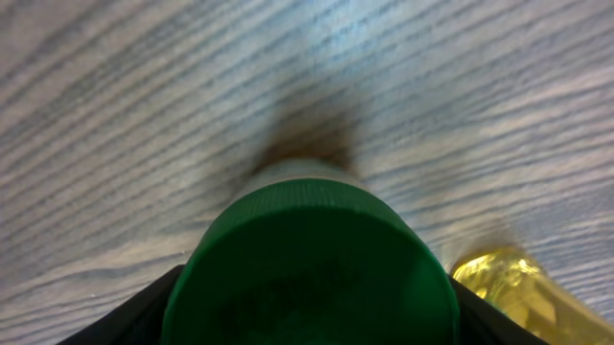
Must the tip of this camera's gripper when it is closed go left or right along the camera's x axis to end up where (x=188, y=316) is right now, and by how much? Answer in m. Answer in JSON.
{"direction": "left", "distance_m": 0.025}

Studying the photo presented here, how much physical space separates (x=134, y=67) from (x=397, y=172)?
0.420 feet

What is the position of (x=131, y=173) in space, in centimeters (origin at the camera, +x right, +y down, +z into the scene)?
(-8.5, 0.0, 14.9)

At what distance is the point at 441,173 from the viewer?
0.14 metres

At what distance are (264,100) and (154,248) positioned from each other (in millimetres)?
94

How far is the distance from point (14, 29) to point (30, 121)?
0.131 feet

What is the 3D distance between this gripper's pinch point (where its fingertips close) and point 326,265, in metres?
0.03

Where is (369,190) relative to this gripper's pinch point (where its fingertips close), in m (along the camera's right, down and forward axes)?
(0.030, -0.026, 0.052)

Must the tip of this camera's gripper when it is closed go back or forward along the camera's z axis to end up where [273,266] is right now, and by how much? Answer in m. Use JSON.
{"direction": "back", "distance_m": 0.028}

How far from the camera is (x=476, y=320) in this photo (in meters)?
0.07

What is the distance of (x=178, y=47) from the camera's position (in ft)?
0.44

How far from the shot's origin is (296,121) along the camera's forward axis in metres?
0.14

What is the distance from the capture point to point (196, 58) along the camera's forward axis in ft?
0.45

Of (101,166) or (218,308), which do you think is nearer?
(218,308)

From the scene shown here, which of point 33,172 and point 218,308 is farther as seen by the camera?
point 33,172

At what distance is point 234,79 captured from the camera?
0.14 m

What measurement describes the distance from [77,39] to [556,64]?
209 mm

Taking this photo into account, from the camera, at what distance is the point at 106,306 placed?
167mm

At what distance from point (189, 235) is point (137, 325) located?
0.09m

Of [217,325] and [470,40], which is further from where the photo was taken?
[470,40]

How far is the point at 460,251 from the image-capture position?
15.3cm

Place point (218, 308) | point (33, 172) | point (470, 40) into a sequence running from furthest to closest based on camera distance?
point (33, 172) → point (470, 40) → point (218, 308)

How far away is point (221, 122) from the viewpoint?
0.467ft

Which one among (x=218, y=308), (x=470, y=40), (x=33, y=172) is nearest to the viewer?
(x=218, y=308)

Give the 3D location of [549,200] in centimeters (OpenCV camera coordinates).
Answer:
(11.4, 1.3, 14.6)

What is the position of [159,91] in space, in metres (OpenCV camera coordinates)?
(-0.067, -0.037, 0.140)

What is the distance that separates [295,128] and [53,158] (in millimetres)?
118
